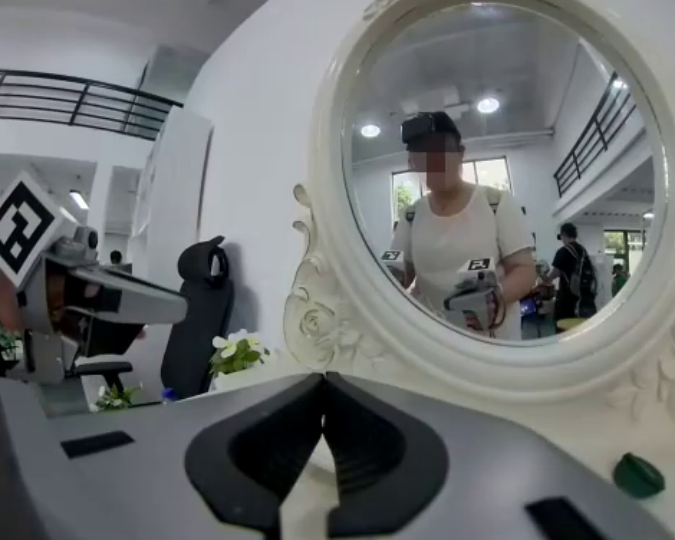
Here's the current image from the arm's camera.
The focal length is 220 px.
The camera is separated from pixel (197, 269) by 61.5 cm.
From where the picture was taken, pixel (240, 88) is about 84.8 cm away.
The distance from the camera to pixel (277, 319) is 53.8 cm.
